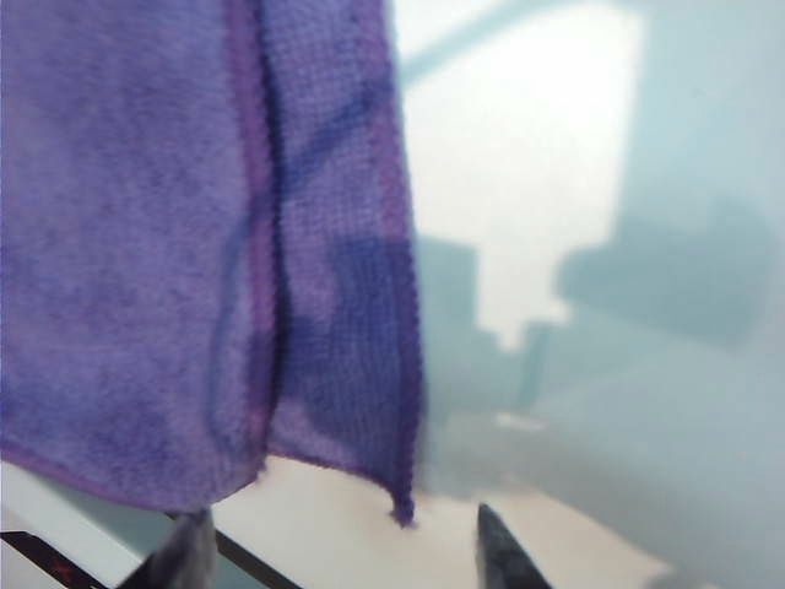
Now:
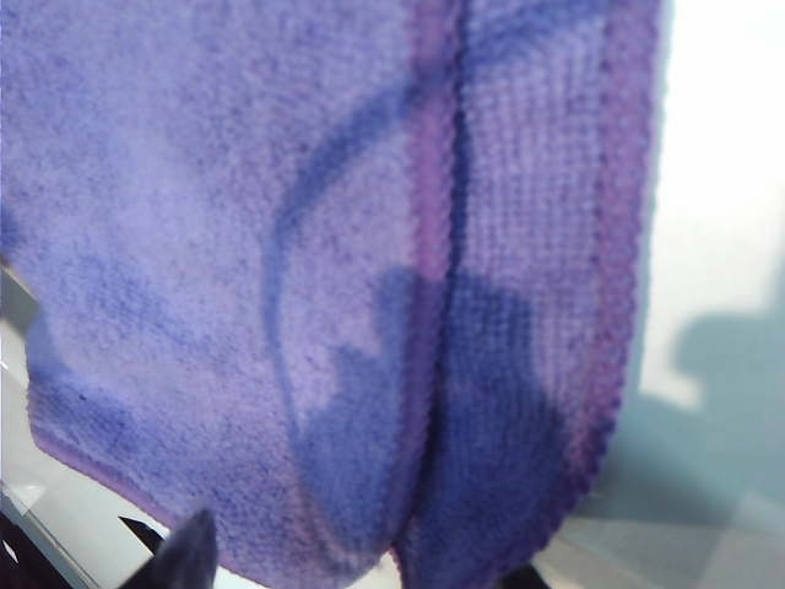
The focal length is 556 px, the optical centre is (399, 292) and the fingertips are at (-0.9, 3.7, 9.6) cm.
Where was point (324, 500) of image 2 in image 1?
[196, 412]
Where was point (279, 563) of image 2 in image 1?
[160, 481]
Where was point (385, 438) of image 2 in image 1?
[241, 343]
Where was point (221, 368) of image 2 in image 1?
[93, 319]
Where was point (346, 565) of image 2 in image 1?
[220, 466]
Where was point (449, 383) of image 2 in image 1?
[289, 286]
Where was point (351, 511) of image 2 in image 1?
[219, 412]
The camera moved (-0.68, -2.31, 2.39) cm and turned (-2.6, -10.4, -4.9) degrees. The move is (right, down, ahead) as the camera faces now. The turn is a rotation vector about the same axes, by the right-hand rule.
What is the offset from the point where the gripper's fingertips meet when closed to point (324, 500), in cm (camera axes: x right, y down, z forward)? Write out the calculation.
Same point in image 1: (196, 412)
Lens distortion: small
Corrected for the turn = (196, 412) rotated by (2.6, 10.4, 4.9) degrees = (298, 368)
Disparity in y = 368 - 500 = -132 px
Pixels from centre = 368 - 292 = 76 px
Depth = (focal length × move down - pixels from centre × move ahead) / disparity = (556 × (-2.31) - 76 × 2.39) / (-132) = (-1284.36 - 181.64) / (-132) = -1466 / (-132) = 11.1 cm
Right of the camera = (x - centre x) × depth / focal length = (324 - 399) × 11.1 / 556 = -1.5 cm
Down from the camera = (y - centre y) × depth / focal length = (500 - 292) × 11.1 / 556 = 4.2 cm
From the fingertips = (right, down, depth) - fingertips = (-1.5, 4.2, 11.1) - (-0.9, 3.7, 9.6) = (-0.6, 0.5, 1.5) cm
Between the fingers? maybe
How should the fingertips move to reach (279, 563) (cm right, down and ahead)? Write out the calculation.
Same point in image 1: (160, 481)
Lens distortion: small
Corrected for the turn = (160, 481) rotated by (2.6, 10.4, 4.9) degrees = (261, 428)
Disparity in y = 428 - 563 = -135 px
Pixels from centre = 428 - 292 = 136 px
Depth = (focal length × move down - pixels from centre × move ahead) / disparity = (556 × (-2.31) - 136 × 2.39) / (-135) = (-1284.36 - 325.04) / (-135) = -1609.4 / (-135) = 11.9 cm
Right of the camera = (x - centre x) × depth / focal length = (279 - 399) × 11.9 / 556 = -2.6 cm
Down from the camera = (y - centre y) × depth / focal length = (563 - 292) × 11.9 / 556 = 5.8 cm
From the fingertips = (right, down, depth) - fingertips = (-2.6, 5.8, 11.9) - (-0.9, 3.7, 9.6) = (-1.7, 2.1, 2.3) cm
Between the fingers? no
